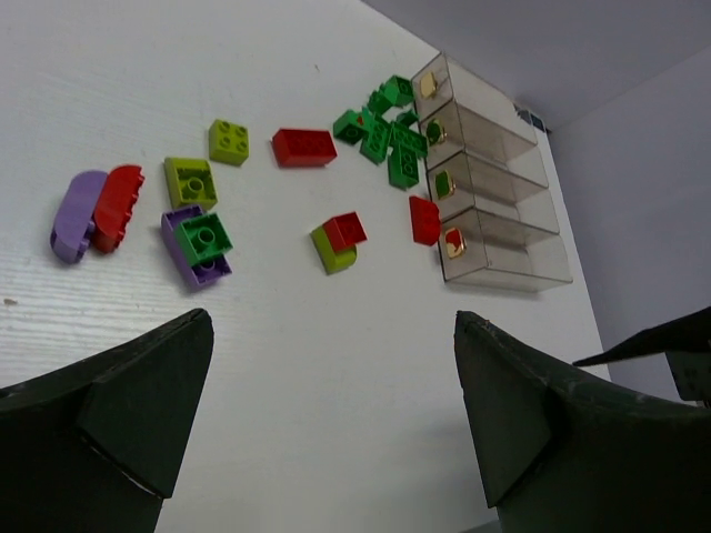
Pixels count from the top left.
- What's the as-the-crow-flies distance from the surface at (500, 391) to the surface at (453, 314)?
- About 0.457 m
- closer one? the surface at (334, 353) / the surface at (94, 215)
- The surface at (94, 215)
- How far away from the viewer does the surface at (453, 314) sit?
- About 0.549 m
- How far from the camera would you say the surface at (600, 490) is?
- About 0.064 m
- How much distance separates the camera from the surface at (500, 391)?
- About 0.103 m
- how far away is the surface at (632, 508) from the camera in this shot
- About 0.060 m
- What's the distance from my viewpoint to the surface at (671, 30)?
- About 0.726 m
- Determine the distance from the surface at (600, 490) to the surface at (94, 215).
- About 0.321 m
